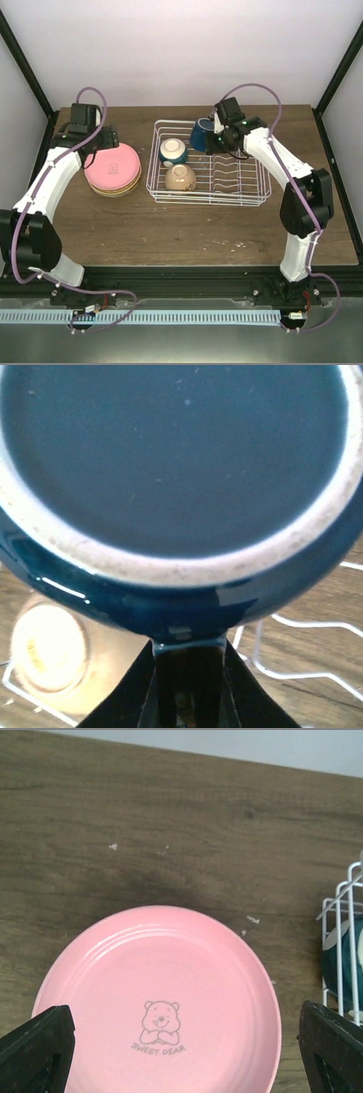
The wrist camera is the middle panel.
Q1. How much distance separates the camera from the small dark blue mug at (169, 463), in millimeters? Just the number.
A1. 67

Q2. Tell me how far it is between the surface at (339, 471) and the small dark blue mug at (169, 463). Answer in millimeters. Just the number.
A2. 40

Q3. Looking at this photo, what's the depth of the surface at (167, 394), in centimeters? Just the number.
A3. 7.1

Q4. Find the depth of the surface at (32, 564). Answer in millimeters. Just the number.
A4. 62

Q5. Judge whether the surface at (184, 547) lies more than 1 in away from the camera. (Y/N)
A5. Y

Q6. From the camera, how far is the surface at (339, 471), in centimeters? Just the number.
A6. 6.8

